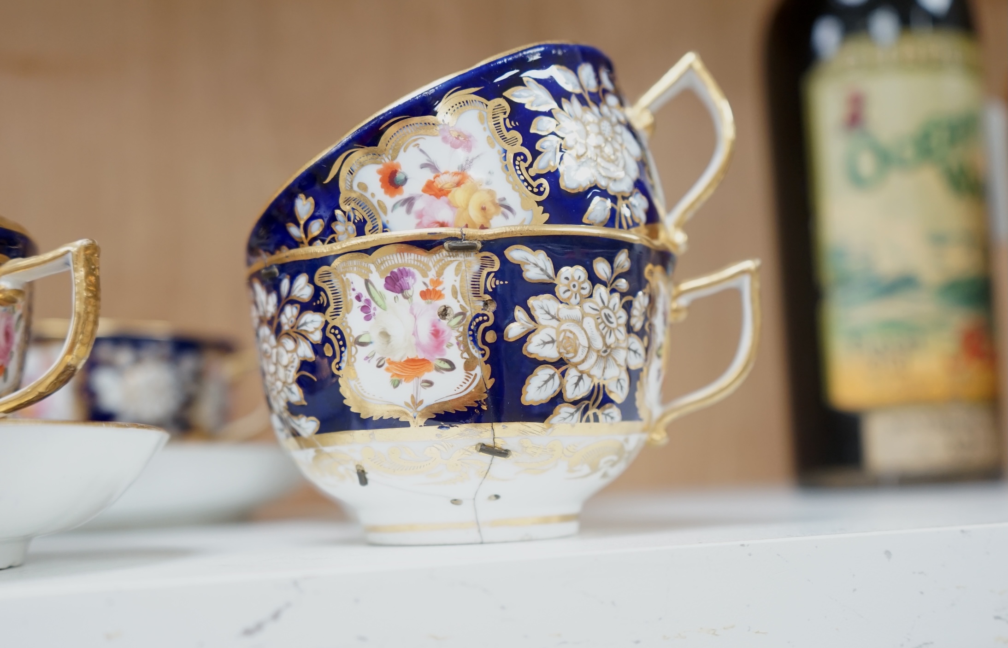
Prompt: How long is the bottle label at 901,222 from one end to the other?
Response: 4 in.

Prompt: checking depth order, the bottle label at 901,222 or the gilded cup handle at 722,132 nearer the camera?
Response: The gilded cup handle.

Prompt: Work out how far the white saucer at 202,486 is from the camera's viewpoint.
Response: 14 in.

Prompt: What's the spatial distance between the gilded cup handle at 722,132 and the white saucer at 202,486?
Response: 6 in.

